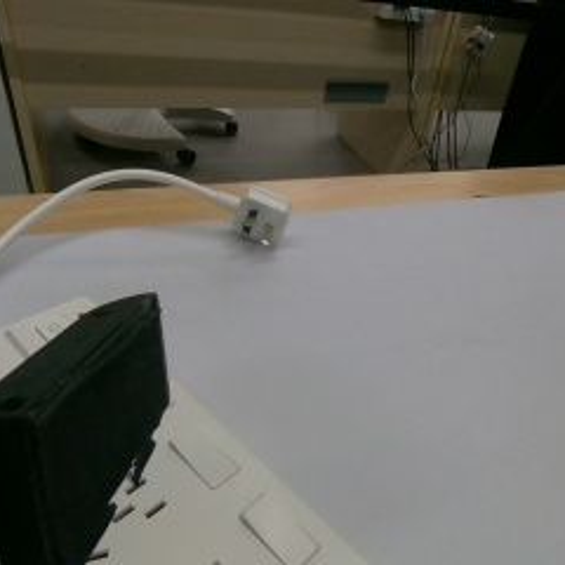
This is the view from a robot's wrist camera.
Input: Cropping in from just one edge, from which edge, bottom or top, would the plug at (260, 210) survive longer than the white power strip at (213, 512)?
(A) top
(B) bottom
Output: (B)
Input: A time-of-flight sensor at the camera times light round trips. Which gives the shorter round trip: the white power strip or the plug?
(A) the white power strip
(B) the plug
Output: (A)
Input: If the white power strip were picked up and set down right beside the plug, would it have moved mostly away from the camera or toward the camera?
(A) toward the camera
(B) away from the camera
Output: (B)
